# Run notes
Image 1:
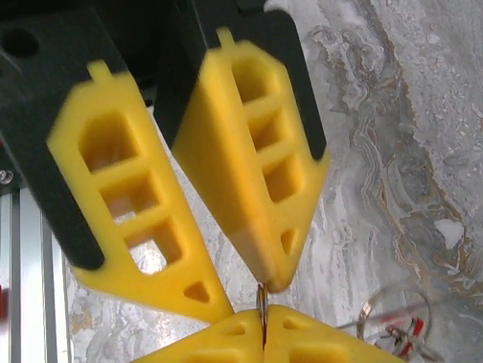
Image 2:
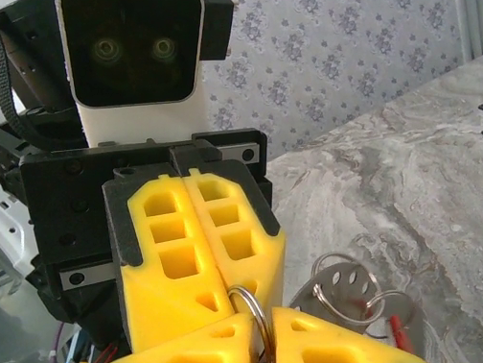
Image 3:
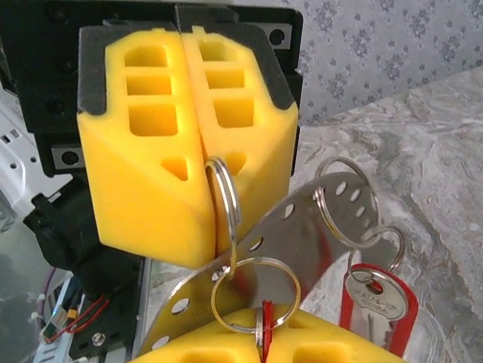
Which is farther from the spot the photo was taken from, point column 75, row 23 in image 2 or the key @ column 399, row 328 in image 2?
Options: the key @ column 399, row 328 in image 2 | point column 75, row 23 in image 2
the key @ column 399, row 328 in image 2
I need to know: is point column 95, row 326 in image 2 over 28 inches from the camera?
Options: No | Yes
No
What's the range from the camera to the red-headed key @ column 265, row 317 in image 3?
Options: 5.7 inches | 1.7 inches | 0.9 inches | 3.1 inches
3.1 inches
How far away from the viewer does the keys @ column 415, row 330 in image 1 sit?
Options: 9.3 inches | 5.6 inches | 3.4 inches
9.3 inches
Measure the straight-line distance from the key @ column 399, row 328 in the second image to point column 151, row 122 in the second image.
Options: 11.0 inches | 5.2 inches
11.0 inches
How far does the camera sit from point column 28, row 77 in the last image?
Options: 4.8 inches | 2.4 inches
4.8 inches
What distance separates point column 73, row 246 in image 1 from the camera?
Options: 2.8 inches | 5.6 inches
2.8 inches
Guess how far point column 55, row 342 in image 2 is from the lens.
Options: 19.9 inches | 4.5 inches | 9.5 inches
19.9 inches
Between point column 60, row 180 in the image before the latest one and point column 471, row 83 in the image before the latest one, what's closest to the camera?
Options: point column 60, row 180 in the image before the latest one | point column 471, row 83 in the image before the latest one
point column 60, row 180 in the image before the latest one
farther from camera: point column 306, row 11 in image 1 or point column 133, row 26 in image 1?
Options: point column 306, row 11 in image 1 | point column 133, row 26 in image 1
point column 306, row 11 in image 1
